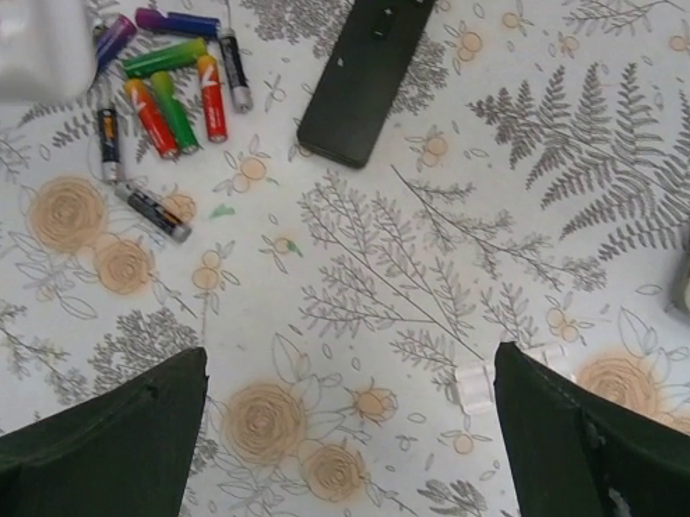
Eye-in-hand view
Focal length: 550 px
What is the depth value of the point at 109,66? The distance from the camera to the point at 109,66 comes out to 29.6 cm.
Distance of the point at 338,51 from camera < 40 cm? True or false? true
What's the camera's distance to the point at 131,267? The point at 131,267 sits 27.9 cm from the camera.
How far is the point at 513,48 from the point at 595,194? The distance of the point at 513,48 from the point at 595,194 is about 8.8 cm.
Depth estimate for the point at 490,355, please. The camera sees the point at 490,355 at a depth of 26.6 cm.
Depth to the point at 347,116, please. The range from the camera to the point at 347,116 is 27.5 cm.
The point at 595,194 is how far from the camera? In camera coordinates, the point at 595,194 has a depth of 27.7 cm.
Tell me how far it is between the point at 490,355 and the point at 131,267. The actual distance between the point at 490,355 and the point at 131,267 is close to 18.5 cm.
